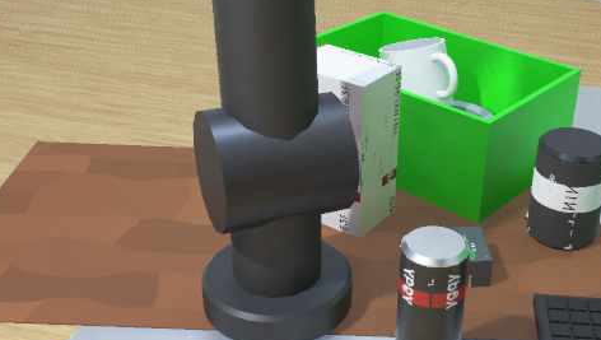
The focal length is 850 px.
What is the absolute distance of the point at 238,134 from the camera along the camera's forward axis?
2.204 ft

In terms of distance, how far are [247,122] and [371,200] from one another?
9.72 inches

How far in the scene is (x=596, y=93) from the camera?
1215 millimetres

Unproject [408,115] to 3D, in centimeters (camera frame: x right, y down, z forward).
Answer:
(11.7, -6.0, 92.5)

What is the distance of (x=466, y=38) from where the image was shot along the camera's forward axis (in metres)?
1.07

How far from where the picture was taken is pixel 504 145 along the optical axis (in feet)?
2.93

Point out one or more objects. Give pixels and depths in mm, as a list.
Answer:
- can (429, 308): 642 mm
- mug (424, 68): 986 mm

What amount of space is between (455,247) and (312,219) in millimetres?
140

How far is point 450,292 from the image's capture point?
2.085 feet

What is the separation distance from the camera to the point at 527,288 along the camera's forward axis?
0.81 m

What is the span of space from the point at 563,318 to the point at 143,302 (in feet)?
1.25

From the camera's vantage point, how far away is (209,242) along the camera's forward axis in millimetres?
886

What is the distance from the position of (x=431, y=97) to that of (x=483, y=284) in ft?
0.89

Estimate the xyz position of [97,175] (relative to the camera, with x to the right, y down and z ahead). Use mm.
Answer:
(-233, 6, 1011)

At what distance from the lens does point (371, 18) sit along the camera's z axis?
113.4 centimetres
